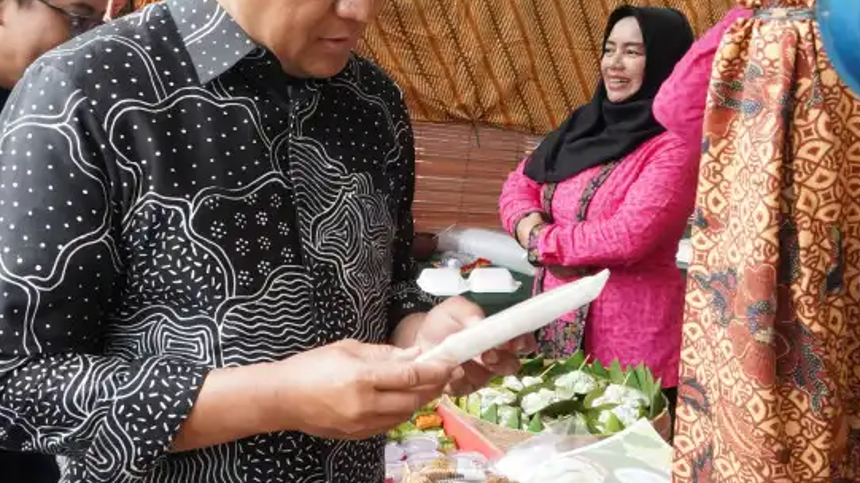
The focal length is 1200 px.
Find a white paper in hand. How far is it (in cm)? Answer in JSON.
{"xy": [515, 321], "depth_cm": 108.3}
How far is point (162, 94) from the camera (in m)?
1.292
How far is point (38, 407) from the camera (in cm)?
121.8
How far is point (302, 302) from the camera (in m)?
1.340
